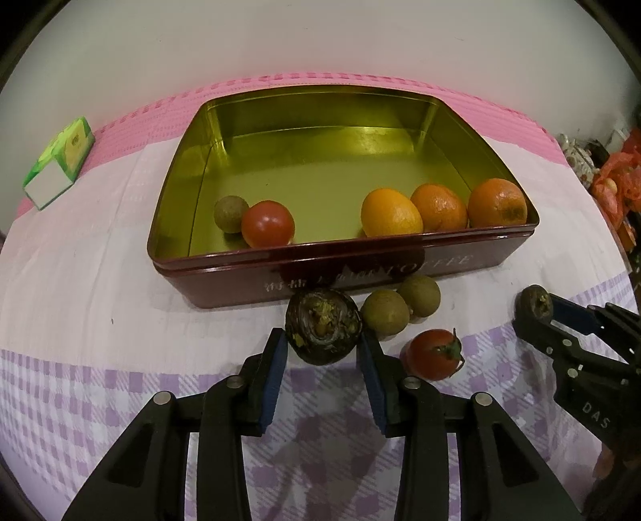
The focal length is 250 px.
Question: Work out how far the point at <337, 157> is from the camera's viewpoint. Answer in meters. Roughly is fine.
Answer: 0.20 meters

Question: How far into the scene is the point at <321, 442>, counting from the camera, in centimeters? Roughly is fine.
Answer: 10 centimeters

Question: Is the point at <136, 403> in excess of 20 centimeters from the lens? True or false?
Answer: false

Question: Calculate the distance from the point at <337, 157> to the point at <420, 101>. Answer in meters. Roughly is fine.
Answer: 0.12 meters

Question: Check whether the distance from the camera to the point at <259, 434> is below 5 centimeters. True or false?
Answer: false

